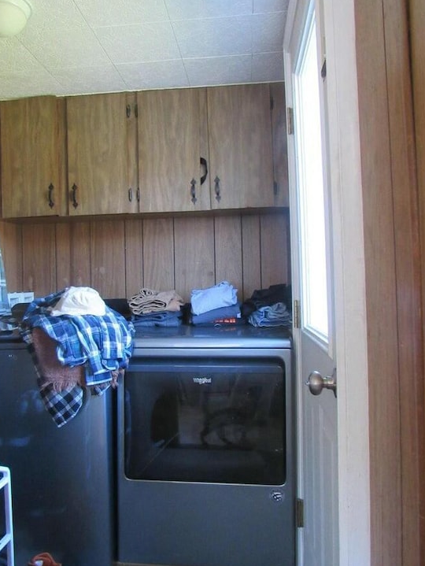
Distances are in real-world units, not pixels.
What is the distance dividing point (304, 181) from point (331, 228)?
2.02 feet

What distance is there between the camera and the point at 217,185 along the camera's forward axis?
5.63 feet

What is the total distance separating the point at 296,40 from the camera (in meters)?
1.15

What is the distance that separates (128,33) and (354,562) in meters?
1.71

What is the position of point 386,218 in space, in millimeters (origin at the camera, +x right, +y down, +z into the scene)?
(238, -89, 482)

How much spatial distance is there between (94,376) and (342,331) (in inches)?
37.2

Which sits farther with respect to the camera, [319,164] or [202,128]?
[202,128]

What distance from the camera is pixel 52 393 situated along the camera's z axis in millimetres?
1286

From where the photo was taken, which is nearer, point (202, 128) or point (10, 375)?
point (10, 375)

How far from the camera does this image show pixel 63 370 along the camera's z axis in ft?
4.14

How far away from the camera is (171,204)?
1748 millimetres

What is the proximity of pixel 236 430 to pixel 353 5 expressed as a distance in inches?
51.7

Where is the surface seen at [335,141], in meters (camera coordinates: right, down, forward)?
(0.21, -0.24, 0.59)

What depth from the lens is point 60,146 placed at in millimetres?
1789

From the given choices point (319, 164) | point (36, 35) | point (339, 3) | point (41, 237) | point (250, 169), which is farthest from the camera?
point (41, 237)

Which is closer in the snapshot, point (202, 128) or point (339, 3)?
point (339, 3)

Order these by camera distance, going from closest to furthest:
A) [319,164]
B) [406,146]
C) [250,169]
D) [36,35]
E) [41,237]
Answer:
[406,146] < [319,164] < [36,35] < [250,169] < [41,237]

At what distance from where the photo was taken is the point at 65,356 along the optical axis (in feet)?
3.97

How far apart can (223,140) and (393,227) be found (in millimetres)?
1405

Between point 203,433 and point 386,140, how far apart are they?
1232 millimetres

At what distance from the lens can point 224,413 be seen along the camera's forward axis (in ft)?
4.51

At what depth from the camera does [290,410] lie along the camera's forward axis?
135 centimetres

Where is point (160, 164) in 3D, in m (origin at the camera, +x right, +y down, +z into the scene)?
(-0.26, -0.59, 1.74)
